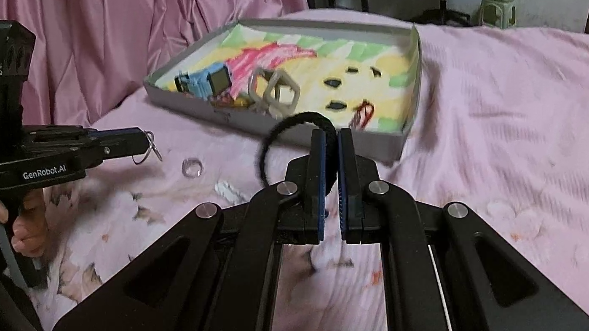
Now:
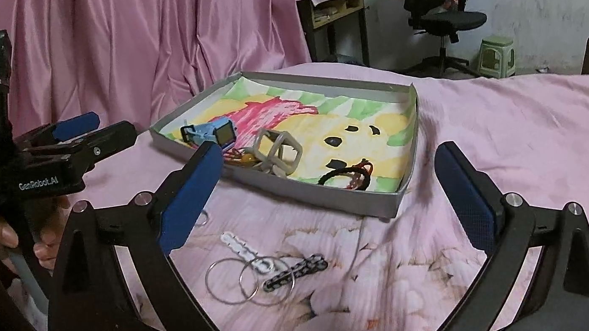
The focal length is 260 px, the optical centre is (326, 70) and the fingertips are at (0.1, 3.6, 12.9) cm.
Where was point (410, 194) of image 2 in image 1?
[413, 138]
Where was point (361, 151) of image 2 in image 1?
[362, 92]
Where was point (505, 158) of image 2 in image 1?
[511, 105]
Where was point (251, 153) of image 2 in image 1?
[246, 96]
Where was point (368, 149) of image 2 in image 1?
[368, 90]
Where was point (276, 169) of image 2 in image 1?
[272, 110]
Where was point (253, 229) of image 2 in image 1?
[249, 177]
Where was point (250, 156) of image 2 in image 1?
[245, 98]
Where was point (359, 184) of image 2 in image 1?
[359, 126]
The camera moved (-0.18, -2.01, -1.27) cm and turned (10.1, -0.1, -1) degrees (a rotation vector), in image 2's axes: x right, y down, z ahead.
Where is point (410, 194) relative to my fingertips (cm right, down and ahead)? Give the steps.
Same point in image 1: (413, 138)
Lens distortion: too large to triangulate
Depth by eye ≈ 23.1 cm
Right of the camera ≈ 8.5 cm
Down from the camera ≈ 12.5 cm
From the fingertips = (right, down, depth) - fingertips = (8.5, 12.5, 23.1) - (0.1, 3.6, 12.9) = (8.4, 8.9, 10.2) cm
Between the fingers? no
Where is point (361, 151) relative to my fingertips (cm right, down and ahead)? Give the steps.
Same point in image 1: (362, 92)
Lens distortion: too large to triangulate
Depth by eye ≈ 30.9 cm
Right of the camera ≈ 4.4 cm
Down from the camera ≈ 10.1 cm
From the fingertips = (right, down, depth) - fingertips = (4.4, 10.1, 30.9) - (0.1, 3.6, 12.9) = (4.3, 6.5, 18.0) cm
Between the fingers? no
